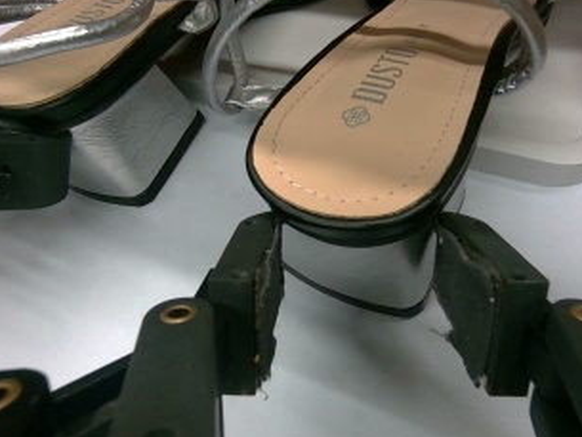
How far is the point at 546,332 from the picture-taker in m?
0.06

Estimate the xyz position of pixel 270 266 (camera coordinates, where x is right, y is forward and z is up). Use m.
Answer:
(-0.004, 0.079, -0.009)

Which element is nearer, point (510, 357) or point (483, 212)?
point (510, 357)

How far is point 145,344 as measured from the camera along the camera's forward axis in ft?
0.20

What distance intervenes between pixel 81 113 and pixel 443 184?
0.11 metres

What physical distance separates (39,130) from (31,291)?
0.194 ft

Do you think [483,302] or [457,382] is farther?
[457,382]

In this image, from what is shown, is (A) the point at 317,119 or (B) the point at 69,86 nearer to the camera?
(A) the point at 317,119

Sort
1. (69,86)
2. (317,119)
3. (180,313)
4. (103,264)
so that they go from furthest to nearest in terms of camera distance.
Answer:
(103,264), (69,86), (317,119), (180,313)

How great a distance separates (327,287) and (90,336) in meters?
0.08

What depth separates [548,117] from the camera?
0.470ft

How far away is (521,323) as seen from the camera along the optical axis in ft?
0.22

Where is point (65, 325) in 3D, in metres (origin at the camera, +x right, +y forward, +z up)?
(-0.075, 0.144, -0.036)

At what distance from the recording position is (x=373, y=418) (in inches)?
4.36

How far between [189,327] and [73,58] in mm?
115

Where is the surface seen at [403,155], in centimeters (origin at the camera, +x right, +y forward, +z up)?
(2.3, 8.2, 1.3)

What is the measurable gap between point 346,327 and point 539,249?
67 mm

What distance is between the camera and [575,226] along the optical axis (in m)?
0.13

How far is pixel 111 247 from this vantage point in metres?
0.16

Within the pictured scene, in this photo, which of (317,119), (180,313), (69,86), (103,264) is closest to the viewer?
(180,313)

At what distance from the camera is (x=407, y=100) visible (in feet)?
0.30

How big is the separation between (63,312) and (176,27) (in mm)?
108

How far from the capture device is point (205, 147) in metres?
0.18
